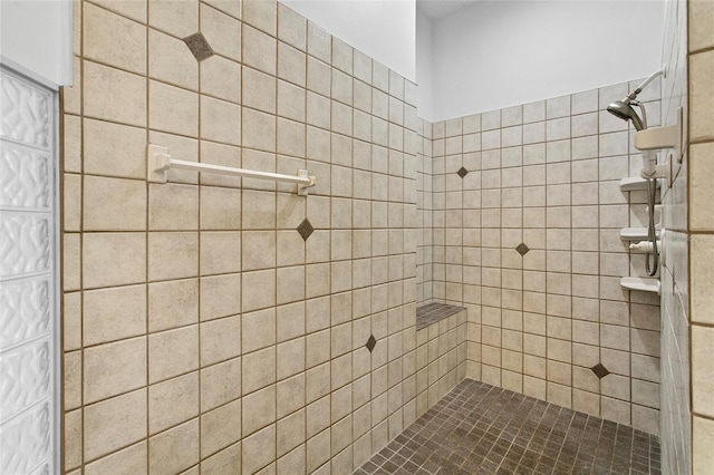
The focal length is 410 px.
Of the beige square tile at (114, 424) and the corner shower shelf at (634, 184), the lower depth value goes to the beige square tile.
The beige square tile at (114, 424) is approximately 0.14 m in width.
